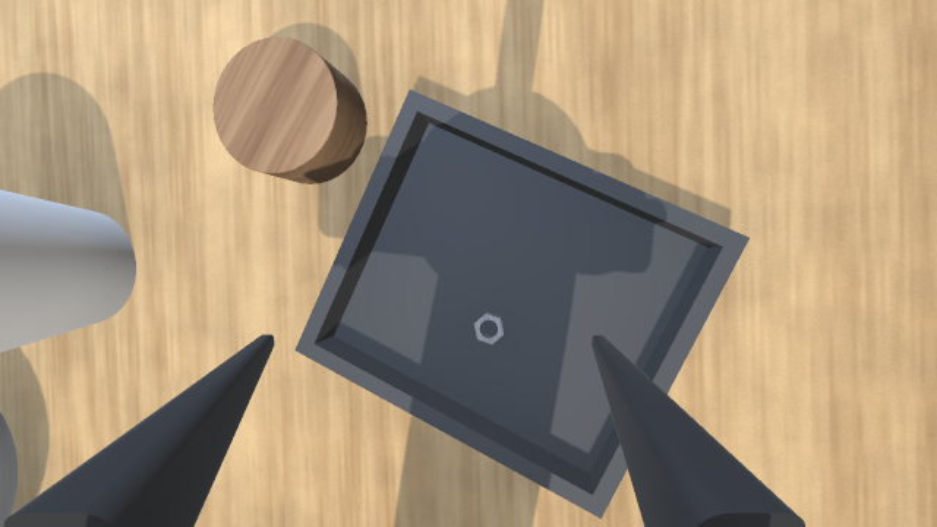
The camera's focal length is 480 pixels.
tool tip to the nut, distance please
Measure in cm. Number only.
7.3
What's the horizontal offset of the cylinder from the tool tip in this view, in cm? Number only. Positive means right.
-6.7
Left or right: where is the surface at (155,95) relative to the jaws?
left
